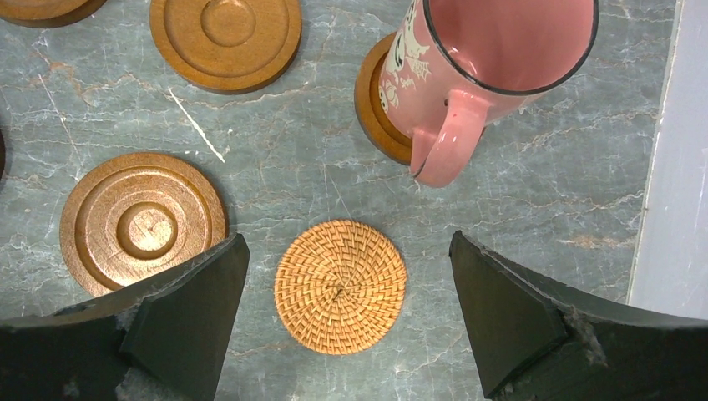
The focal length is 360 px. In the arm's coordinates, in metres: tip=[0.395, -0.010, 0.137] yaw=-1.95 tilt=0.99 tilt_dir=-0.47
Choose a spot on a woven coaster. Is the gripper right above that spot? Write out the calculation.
Woven coaster: pixel (341, 288)
Where the gripper would land: (329, 240)
Error right in the image ≈ 0.009 m
Error up in the image ≈ -0.035 m
Image right, in the arm's axes = (cos(yaw), sin(yaw)) = (cos(-1.95), sin(-1.95)) = (-0.370, -0.929)
Image up, in the arm's axes = (-sin(yaw), cos(yaw)) = (0.929, -0.370)
Move = error right × image right + error up × image up = 0.009 × (-0.370, -0.929) + (-0.035) × (0.929, -0.370) = (-0.036, 0.005) m
Target = tip + move = (0.395, -0.010) + (-0.036, 0.005) = (0.359, -0.005) m
Distance to move = √((-0.036)² + 0.005²) = 0.036 m
Lined up (within 0.02 m)? 0.036 ≥ 0.02, so no
